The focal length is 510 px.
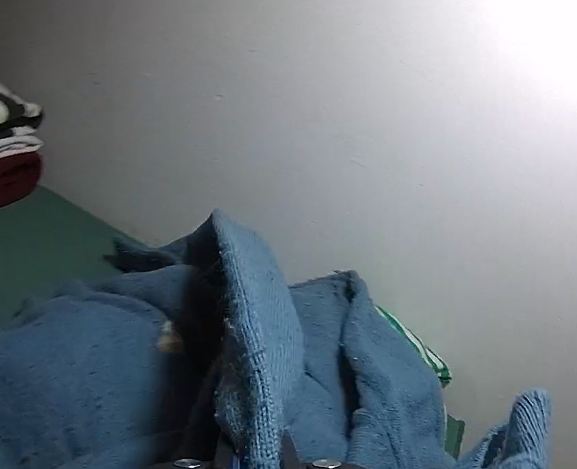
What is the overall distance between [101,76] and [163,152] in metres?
0.11

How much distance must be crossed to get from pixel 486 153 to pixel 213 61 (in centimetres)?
25.4

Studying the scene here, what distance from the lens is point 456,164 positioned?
1.321ft

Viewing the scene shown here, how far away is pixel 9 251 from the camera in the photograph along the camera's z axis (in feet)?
1.47

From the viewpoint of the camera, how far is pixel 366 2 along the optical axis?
15.39 inches

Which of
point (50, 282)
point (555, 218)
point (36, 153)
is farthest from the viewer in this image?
point (36, 153)

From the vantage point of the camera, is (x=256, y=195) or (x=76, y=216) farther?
(x=76, y=216)

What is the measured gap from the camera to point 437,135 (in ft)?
1.32

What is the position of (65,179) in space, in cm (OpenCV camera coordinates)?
(-25.7, -7.0, 55.3)

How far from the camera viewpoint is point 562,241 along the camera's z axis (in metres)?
0.38

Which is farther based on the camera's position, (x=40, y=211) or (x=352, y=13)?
(x=40, y=211)

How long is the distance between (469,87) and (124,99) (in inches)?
13.02

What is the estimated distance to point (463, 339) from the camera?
0.44 meters

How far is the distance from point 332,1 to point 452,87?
0.12 metres

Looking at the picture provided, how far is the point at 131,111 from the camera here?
0.50 meters

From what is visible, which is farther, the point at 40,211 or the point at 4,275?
the point at 40,211

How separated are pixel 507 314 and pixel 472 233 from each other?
0.259ft

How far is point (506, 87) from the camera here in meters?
0.37

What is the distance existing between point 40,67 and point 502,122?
1.602 feet

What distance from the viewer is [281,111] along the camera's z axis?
444 mm

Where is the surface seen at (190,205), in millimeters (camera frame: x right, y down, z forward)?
(-97, -30, 503)

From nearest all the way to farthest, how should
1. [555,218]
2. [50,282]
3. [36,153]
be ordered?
[555,218] → [50,282] → [36,153]

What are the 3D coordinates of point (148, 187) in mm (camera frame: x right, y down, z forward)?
(-144, -51, 515)
